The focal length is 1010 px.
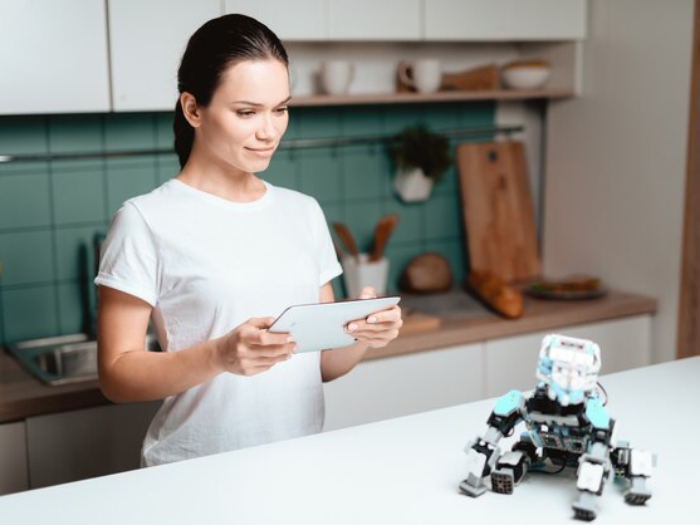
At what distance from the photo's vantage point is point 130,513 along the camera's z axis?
132 centimetres

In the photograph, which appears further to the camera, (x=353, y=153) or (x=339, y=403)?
(x=353, y=153)

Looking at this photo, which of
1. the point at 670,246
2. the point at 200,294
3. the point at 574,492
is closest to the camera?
the point at 574,492

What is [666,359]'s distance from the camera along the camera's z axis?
317 centimetres

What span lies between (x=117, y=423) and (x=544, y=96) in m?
1.76

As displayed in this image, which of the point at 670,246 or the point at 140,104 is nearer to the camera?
the point at 140,104

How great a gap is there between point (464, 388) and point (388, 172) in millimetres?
830

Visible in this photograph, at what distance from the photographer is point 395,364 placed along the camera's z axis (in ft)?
9.13

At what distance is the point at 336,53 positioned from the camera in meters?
3.18

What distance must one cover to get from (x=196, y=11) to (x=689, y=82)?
145 centimetres

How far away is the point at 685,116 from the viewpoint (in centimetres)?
300

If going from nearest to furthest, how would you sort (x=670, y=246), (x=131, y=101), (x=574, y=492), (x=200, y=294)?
(x=574, y=492)
(x=200, y=294)
(x=131, y=101)
(x=670, y=246)

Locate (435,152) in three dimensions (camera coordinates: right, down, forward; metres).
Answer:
(0.28, -0.36, 3.27)

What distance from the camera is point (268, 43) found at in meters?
1.75

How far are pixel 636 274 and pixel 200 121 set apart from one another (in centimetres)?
191

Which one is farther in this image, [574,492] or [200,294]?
[200,294]

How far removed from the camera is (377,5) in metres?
2.88

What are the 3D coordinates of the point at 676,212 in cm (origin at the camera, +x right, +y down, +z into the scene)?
(99, -15, 307)

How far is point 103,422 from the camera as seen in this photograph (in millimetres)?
2381

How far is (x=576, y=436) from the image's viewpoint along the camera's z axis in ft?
4.57

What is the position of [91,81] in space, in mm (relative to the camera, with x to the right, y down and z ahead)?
(-640, -449, 2485)

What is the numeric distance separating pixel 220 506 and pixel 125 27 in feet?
5.01

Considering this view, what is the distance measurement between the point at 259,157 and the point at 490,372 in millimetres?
1438
